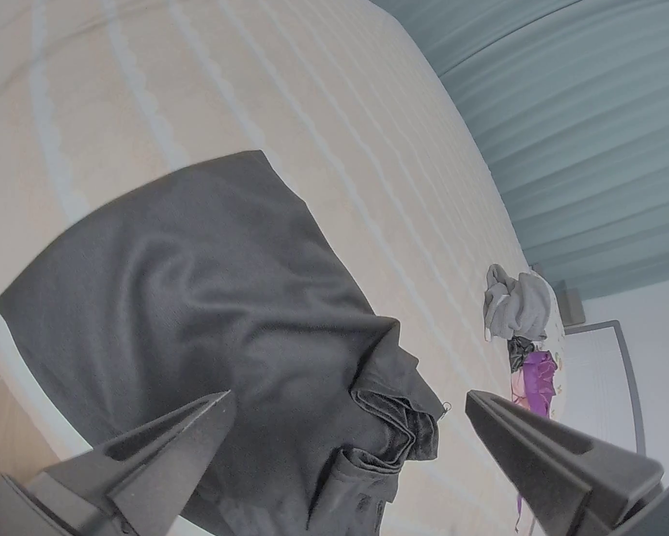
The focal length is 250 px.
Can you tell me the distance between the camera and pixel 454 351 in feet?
1.11

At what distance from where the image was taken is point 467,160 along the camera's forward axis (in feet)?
2.38

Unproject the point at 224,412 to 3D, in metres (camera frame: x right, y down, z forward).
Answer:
(-0.045, 0.057, 0.088)

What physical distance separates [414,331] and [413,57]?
1.02 m

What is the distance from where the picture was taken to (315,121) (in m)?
0.26

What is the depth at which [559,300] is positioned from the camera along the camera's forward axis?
1.29 metres

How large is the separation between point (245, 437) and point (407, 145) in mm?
465

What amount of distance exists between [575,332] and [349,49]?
5.872 ft

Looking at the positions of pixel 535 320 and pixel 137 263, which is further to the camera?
pixel 535 320

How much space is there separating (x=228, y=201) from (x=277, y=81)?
0.18m

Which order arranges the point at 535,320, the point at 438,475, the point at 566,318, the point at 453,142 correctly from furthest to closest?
the point at 566,318, the point at 453,142, the point at 535,320, the point at 438,475

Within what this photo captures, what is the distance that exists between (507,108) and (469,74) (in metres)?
0.28

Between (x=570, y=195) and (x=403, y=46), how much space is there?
120.6cm

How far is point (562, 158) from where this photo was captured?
992mm

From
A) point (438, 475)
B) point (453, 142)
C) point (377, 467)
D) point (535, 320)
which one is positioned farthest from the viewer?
point (453, 142)

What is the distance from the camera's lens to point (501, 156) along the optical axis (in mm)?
1201

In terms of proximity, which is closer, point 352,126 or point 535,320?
point 352,126

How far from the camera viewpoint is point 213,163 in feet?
0.54

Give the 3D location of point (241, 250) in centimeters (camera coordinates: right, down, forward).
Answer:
(-5.9, -1.2, 15.7)

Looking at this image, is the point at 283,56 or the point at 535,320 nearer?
the point at 283,56

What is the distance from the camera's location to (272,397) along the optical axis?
14.2 centimetres

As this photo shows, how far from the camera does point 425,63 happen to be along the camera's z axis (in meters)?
0.88

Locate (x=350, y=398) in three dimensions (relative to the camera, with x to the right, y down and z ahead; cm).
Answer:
(1.1, 9.9, 17.7)
